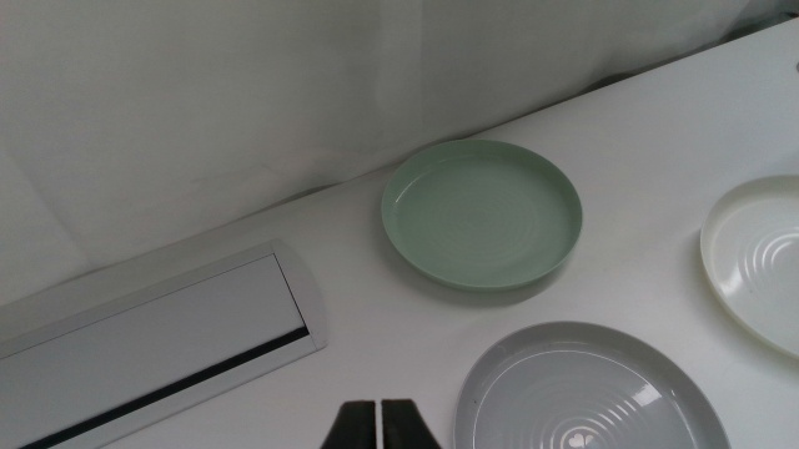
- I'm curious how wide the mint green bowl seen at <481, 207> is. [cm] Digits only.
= 18.5
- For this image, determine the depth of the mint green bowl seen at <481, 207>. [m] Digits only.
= 0.549
